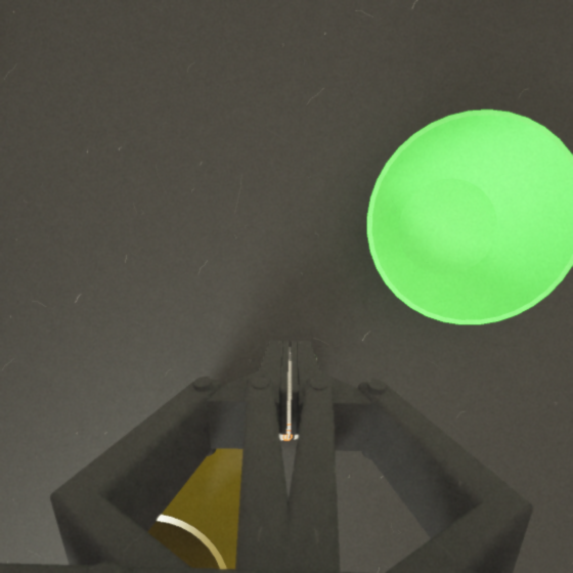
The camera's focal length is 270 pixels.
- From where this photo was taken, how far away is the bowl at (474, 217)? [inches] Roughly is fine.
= 8
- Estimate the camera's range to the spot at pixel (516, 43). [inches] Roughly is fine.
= 8
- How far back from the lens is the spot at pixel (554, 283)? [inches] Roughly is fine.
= 7
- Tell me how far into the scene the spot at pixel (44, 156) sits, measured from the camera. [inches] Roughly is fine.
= 9
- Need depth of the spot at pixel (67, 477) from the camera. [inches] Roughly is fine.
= 10
